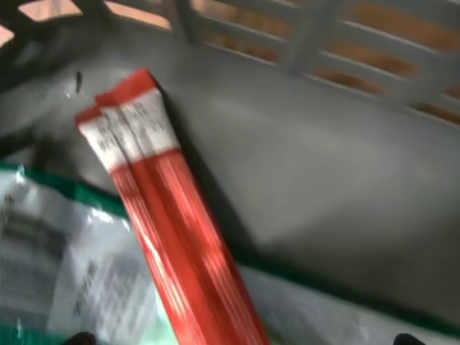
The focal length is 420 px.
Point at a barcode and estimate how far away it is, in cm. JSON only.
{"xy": [13, 294], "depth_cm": 14.4}
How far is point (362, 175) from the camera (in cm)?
16.5
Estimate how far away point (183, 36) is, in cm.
15.1
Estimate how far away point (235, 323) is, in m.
0.15
